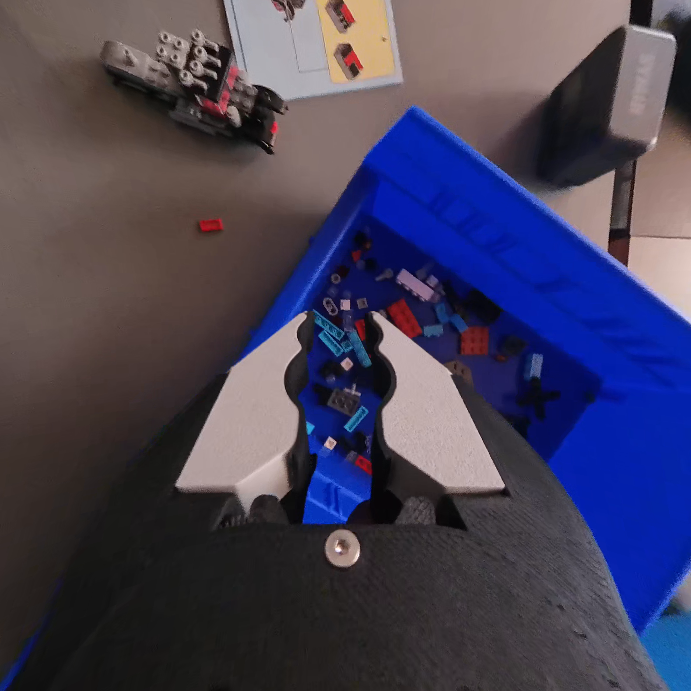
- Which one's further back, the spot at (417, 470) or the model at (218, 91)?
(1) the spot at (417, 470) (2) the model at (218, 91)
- 2
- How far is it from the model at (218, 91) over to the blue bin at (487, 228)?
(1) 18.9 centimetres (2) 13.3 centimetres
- 1
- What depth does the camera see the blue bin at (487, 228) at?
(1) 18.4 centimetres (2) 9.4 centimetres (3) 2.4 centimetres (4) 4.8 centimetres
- 1
